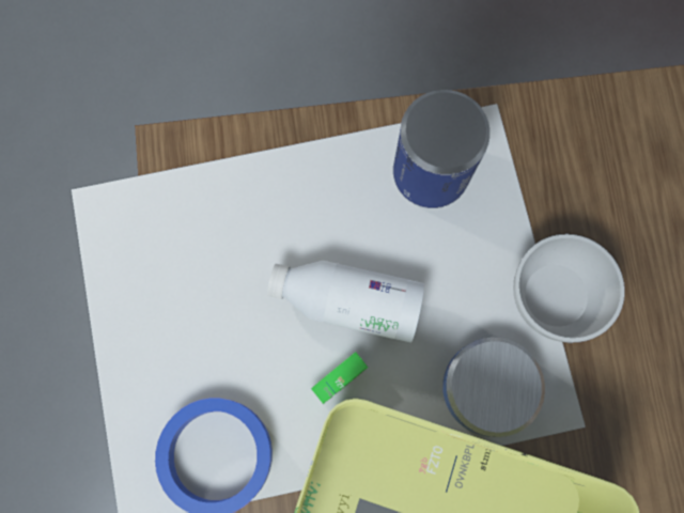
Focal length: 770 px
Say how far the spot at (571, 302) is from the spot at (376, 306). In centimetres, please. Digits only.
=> 18.6
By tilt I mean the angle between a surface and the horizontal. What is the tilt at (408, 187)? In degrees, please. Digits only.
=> 90
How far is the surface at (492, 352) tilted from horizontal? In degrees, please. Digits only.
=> 0
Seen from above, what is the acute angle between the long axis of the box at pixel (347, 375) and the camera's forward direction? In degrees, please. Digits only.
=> 51
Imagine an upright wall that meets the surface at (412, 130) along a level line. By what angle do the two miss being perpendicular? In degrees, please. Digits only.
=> 1
